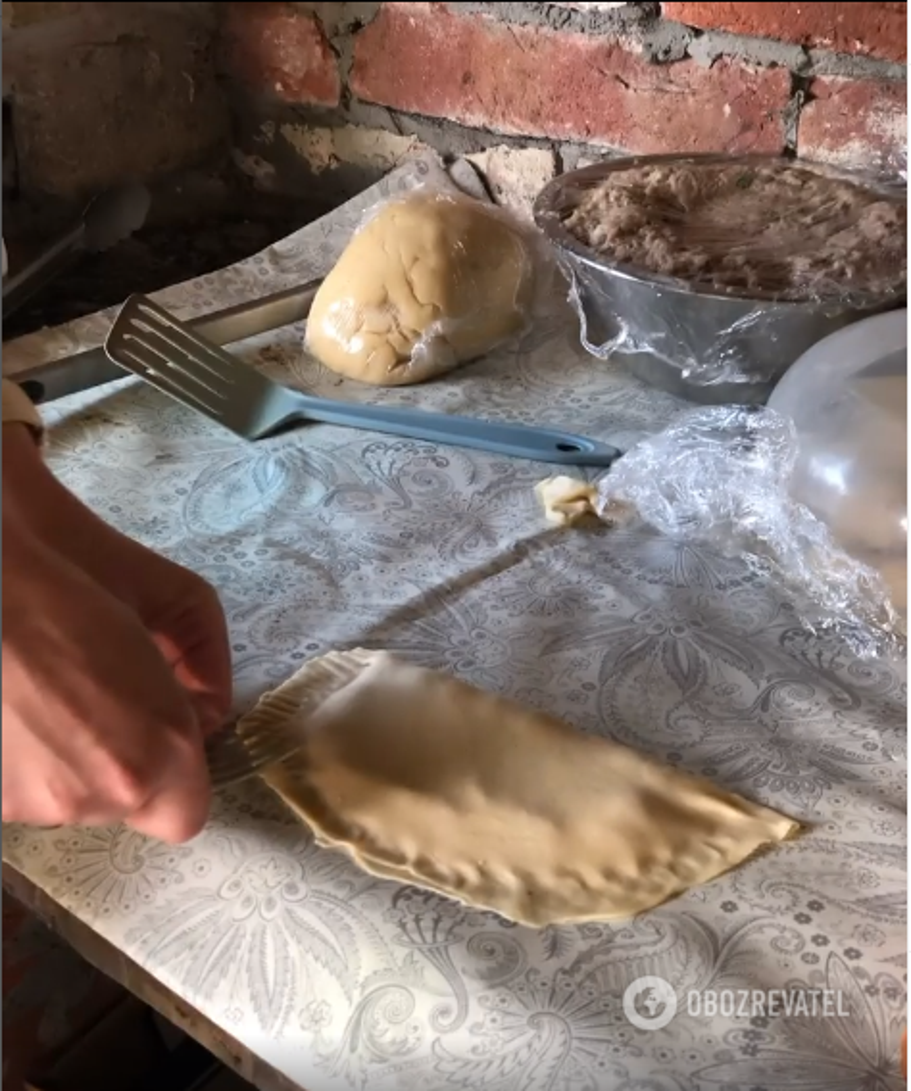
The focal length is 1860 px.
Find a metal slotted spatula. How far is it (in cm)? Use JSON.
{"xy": [285, 408], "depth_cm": 109.4}
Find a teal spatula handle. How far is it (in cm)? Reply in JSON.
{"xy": [464, 433], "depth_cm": 107.3}
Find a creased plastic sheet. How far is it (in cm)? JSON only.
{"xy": [756, 515], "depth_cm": 96.9}
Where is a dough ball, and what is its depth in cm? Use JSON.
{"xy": [421, 290], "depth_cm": 114.9}
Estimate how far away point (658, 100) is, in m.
1.26
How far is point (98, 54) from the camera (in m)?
1.42
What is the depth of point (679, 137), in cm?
126.7
